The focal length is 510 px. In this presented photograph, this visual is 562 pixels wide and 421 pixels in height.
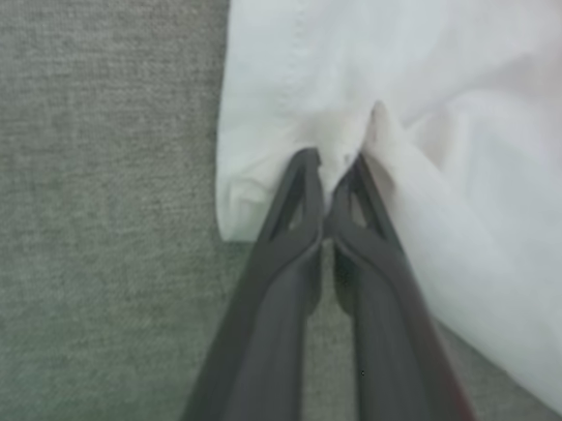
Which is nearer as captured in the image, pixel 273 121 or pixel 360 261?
pixel 360 261

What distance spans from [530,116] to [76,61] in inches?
3.92

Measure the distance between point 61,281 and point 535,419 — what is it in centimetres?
11.8

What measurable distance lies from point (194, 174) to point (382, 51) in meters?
0.047

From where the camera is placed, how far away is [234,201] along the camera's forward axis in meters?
0.101

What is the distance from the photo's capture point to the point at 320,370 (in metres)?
0.116

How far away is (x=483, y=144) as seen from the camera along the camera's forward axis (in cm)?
11.0

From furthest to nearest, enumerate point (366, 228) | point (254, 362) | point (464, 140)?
point (464, 140), point (366, 228), point (254, 362)

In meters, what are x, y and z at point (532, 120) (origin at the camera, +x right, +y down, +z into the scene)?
(0.059, -0.021, 0.114)

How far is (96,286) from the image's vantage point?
0.329 feet

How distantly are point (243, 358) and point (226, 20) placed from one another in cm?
6.5

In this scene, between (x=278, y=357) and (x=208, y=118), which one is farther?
(x=208, y=118)

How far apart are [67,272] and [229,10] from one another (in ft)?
0.194

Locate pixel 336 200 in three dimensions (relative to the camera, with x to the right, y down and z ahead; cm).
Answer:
(1.0, -0.2, 8.7)

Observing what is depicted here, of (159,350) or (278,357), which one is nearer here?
(278,357)

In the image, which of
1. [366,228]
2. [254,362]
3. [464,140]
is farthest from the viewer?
[464,140]

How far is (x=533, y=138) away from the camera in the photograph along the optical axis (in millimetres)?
114

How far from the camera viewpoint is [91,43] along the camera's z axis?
9.3 centimetres

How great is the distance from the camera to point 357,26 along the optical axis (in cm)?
10.0

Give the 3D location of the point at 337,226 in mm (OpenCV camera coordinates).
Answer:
(9, 2, 82)

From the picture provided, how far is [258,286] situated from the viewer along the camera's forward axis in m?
0.074

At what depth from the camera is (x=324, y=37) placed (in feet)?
0.317

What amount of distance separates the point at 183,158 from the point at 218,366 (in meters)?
0.047
